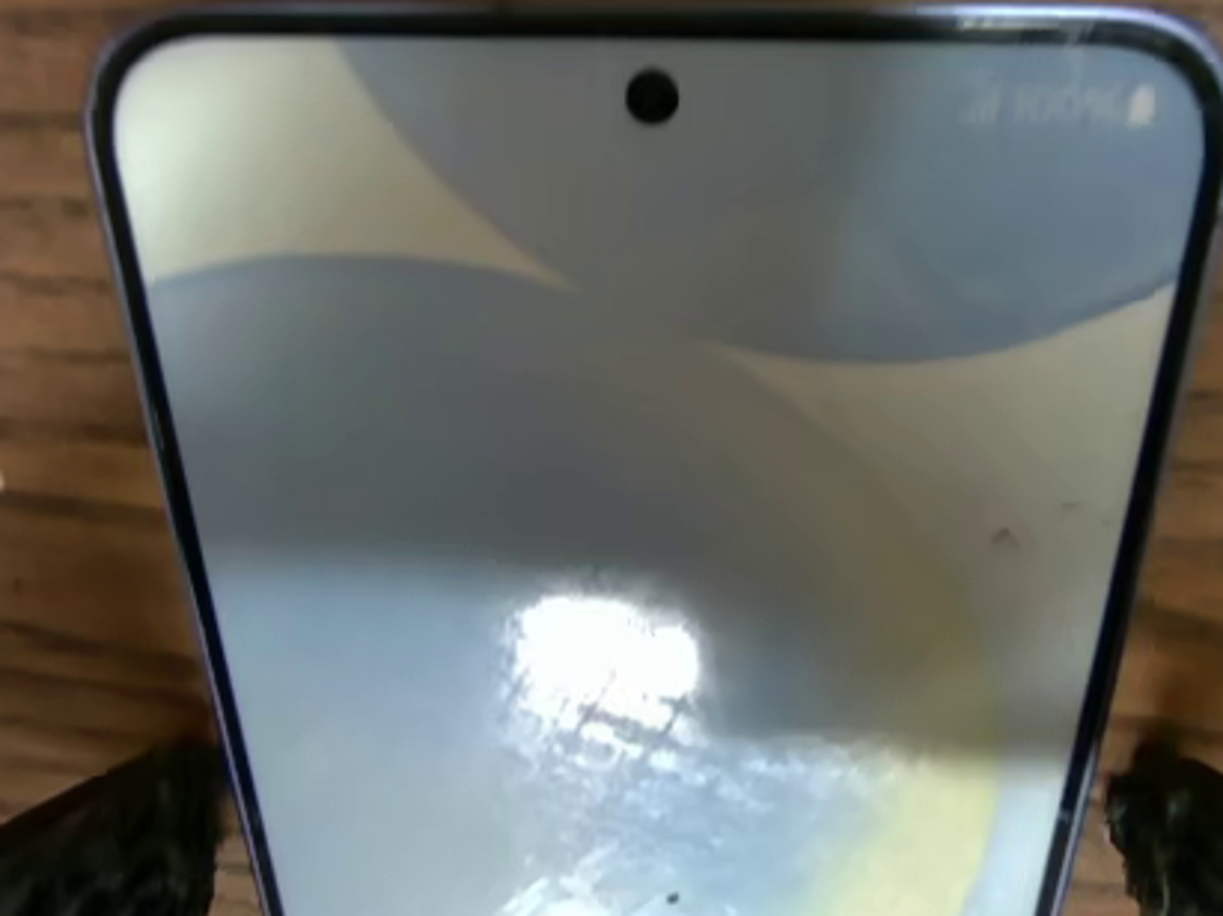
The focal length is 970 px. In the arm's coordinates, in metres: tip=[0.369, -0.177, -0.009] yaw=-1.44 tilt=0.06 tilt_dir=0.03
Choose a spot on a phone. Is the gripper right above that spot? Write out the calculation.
Phone: pixel (662, 307)
Spot straight below the gripper: (672, 799)
Gap right in the image ≈ 0.000 m
Gap up in the image ≈ 0.050 m
Image right, in the arm's axes = (cos(yaw), sin(yaw)) = (cos(-1.44), sin(-1.44)) = (0.130, -0.991)
Image up, in the arm's axes = (-sin(yaw), cos(yaw)) = (0.991, 0.130)
Move = gap right × image right + gap up × image up = 0.000 × (0.130, -0.991) + 0.050 × (0.991, 0.130) = (0.050, 0.007) m
Goal = tip + move = (0.369, -0.177) + (0.050, 0.007) = (0.419, -0.170) m
Distance to move = √(0.050² + 0.007²) = 0.050 m
Lined up (within 0.02 m)? 0.050 ≥ 0.02, so no
